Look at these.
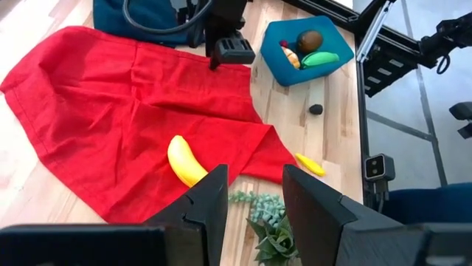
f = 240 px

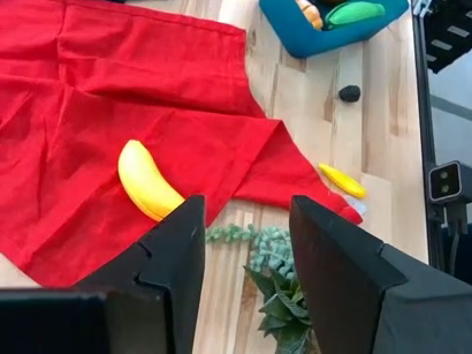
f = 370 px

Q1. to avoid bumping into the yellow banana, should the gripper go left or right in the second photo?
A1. left

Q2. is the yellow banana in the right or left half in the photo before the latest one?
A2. right

